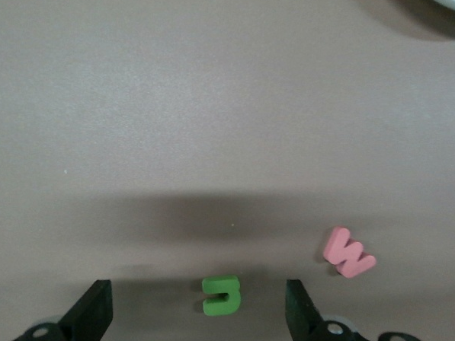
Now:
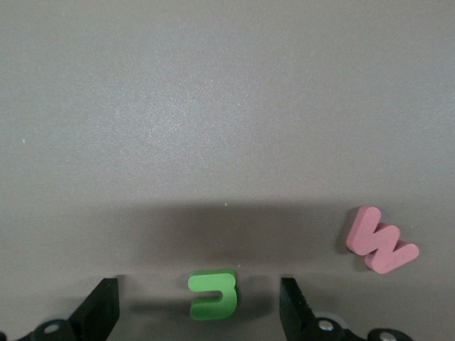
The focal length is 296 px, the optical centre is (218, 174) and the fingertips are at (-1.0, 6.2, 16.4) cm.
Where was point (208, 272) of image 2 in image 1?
[217, 278]
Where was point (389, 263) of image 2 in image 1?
[354, 270]
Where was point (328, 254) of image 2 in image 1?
[309, 262]
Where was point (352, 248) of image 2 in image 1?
[328, 259]
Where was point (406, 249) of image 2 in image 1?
[367, 259]
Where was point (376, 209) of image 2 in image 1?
[347, 230]
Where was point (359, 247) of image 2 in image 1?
[333, 258]
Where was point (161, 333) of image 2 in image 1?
[165, 326]
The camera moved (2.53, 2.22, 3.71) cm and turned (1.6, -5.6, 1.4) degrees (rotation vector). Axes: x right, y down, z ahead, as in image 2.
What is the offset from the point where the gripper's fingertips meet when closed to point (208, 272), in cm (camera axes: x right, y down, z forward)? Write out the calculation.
Match in image 1: (217, 278)
Lens distortion: small
Without the rotation = (217, 278) rotated by (-1.6, 5.6, -1.4) degrees = (249, 288)
Shift in x = 249 - 208 = 41 px
Pixels from centre = 249 - 218 = 31 px
Depth = (focal length · move right - pixels from centre · move ahead) / shift = (296 · 2.53 - 31 · 3.71) / 41 = (748.88 - 115.01) / 41 = 633.87 / 41 = 15.5 cm
Right of the camera = (x - centre x) · depth / focal length = (208 - 218) · 15.5 / 296 = -0.5 cm
Down from the camera = (y - centre y) · depth / focal length = (272 - 174) · 15.5 / 296 = 5.1 cm
From the fingertips = (right, down, depth) - fingertips = (-0.5, 5.1, 15.5) - (-1.0, 6.2, 16.4) = (0.5, -1.1, -0.9) cm
Between the fingers? maybe
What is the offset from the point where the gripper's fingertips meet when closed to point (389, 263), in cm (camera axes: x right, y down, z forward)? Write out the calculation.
Match in image 1: (354, 270)
Lens distortion: small
Without the rotation = (354, 270) rotated by (-1.6, 5.6, -1.4) degrees = (395, 281)
Shift in y = 281 - 263 = 18 px
Pixels from centre = 281 - 174 = 107 px
Depth = (focal length · move down - pixels from centre · move ahead) / shift = (296 · 2.22 - 107 · 3.71) / 18 = (657.12 - 396.97) / 18 = 260.15 / 18 = 14.5 cm
Right of the camera = (x - centre x) · depth / focal length = (389 - 218) · 14.5 / 296 = 8.4 cm
Down from the camera = (y - centre y) · depth / focal length = (263 - 174) · 14.5 / 296 = 4.4 cm
From the fingertips = (right, down, depth) - fingertips = (8.4, 4.4, 14.5) - (-1.0, 6.2, 16.4) = (9.4, -1.8, -1.9) cm
Between the fingers? no
